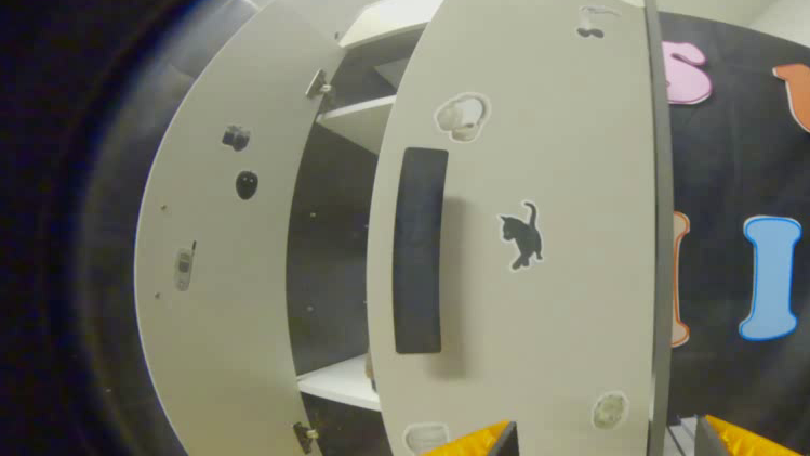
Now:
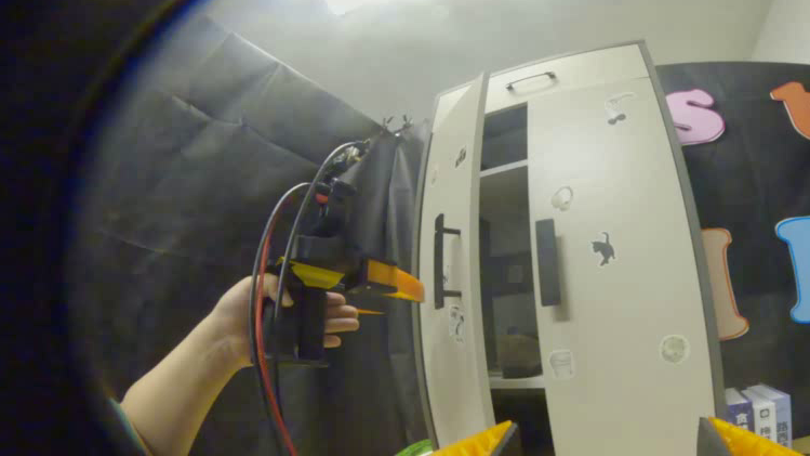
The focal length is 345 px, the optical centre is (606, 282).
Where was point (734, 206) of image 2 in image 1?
[701, 188]
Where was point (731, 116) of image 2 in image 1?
[721, 82]
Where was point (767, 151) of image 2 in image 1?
[754, 131]
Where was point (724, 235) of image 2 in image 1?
[682, 223]
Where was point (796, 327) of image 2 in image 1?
[741, 343]
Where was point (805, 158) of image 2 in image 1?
[794, 150]
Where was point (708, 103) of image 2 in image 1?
[698, 61]
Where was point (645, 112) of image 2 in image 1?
[628, 42]
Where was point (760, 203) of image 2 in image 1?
[733, 191]
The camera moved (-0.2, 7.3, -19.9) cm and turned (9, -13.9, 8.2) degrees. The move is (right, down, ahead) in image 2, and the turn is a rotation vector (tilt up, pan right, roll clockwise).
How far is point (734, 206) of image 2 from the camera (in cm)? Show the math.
Same point in image 1: (701, 188)
Lens distortion: too large to triangulate
Depth by eye ≈ 85.6 cm
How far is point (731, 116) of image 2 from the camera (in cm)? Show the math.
Same point in image 1: (721, 82)
Lens distortion: too large to triangulate
Depth by eye ≈ 88.0 cm
